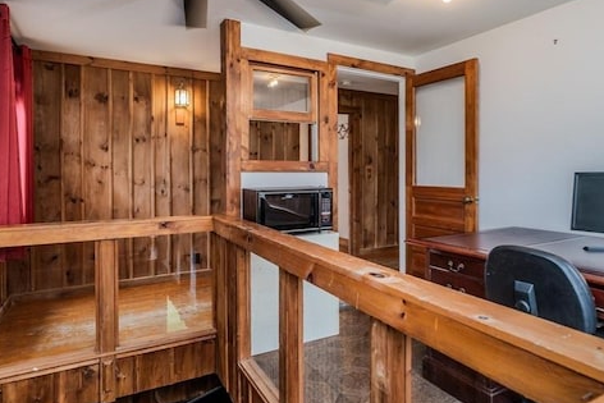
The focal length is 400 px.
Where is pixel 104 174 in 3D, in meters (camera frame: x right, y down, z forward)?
(-1.93, -0.28, 4.15)

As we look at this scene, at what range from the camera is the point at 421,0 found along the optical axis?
251 cm

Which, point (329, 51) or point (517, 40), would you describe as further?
point (329, 51)

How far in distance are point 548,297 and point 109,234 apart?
7.38ft

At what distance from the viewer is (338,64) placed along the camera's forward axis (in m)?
3.39

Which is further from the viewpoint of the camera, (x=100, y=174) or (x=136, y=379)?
(x=100, y=174)

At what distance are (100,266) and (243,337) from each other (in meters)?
0.96

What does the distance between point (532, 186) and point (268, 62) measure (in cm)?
220

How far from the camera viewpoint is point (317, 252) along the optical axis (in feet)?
4.27

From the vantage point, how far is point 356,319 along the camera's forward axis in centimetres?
355

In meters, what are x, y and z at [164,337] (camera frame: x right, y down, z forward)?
(-0.87, 0.86, 2.72)

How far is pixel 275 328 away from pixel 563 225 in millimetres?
2101

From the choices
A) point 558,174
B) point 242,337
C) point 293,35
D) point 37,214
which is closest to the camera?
point 242,337

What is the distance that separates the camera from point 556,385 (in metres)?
0.62

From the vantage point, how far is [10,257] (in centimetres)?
293

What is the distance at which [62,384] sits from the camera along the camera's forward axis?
249 cm

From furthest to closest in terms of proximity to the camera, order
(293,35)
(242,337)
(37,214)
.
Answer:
(37,214) > (293,35) > (242,337)

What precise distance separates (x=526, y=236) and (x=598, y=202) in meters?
0.56

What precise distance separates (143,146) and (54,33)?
1259mm

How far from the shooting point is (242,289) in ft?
6.62

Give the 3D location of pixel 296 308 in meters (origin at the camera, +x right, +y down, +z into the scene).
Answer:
(-0.01, 0.37, 1.42)

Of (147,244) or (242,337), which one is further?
(147,244)

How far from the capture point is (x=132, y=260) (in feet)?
13.9
